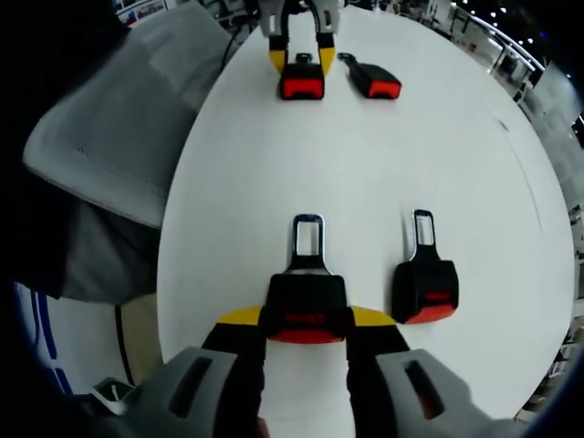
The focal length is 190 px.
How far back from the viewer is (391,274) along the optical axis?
132 mm

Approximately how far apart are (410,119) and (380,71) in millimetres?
78

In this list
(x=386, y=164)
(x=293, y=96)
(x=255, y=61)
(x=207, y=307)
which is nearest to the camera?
(x=207, y=307)

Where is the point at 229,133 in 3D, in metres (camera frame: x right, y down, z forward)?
(-0.074, -0.097, 0.182)

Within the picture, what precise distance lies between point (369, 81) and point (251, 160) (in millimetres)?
168

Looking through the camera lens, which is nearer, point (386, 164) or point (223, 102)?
point (386, 164)

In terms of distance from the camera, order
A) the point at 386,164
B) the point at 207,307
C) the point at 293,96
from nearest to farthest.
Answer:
the point at 207,307, the point at 386,164, the point at 293,96

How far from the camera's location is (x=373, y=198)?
15.2cm

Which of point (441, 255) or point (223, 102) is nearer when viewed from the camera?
point (441, 255)

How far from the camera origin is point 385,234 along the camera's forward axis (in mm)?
142

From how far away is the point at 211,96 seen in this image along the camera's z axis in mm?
212

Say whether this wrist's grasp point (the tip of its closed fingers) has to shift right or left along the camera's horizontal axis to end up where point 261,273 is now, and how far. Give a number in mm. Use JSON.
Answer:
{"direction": "left", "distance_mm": 31}

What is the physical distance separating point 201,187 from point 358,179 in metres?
0.142

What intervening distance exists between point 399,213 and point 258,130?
15.8 centimetres

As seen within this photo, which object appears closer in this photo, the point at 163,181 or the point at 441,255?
the point at 441,255

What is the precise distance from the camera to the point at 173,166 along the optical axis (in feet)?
0.636

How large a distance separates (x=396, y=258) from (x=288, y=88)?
0.669 ft

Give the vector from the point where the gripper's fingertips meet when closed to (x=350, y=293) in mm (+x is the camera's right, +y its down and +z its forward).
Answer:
(34, -12, 4)

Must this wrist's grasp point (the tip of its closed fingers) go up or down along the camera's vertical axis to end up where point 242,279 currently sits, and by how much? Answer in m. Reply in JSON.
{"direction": "up", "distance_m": 0.021}

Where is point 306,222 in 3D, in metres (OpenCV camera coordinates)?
(0.006, -0.002, 0.146)

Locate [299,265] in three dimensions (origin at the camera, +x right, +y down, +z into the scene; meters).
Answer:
(0.001, 0.028, 0.133)

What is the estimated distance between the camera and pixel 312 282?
0.119m

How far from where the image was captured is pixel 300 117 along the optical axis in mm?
184

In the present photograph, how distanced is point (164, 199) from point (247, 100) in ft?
0.504

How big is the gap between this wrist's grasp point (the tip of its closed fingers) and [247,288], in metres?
0.044

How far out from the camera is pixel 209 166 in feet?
0.556

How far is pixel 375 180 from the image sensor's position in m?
0.157
